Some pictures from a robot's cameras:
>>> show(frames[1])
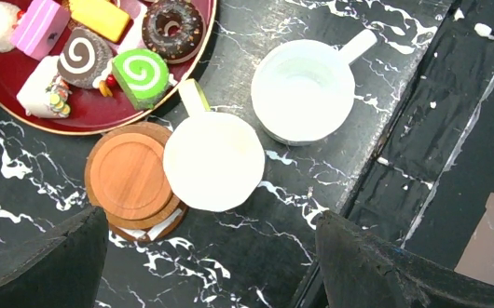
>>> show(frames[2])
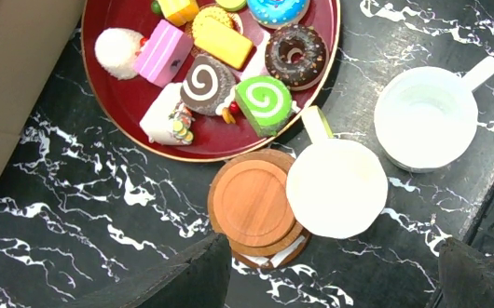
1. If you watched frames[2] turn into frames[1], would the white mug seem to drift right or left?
Left.
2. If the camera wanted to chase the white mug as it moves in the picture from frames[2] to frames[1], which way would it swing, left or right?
Left.
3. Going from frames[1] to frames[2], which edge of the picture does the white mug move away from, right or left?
Left.
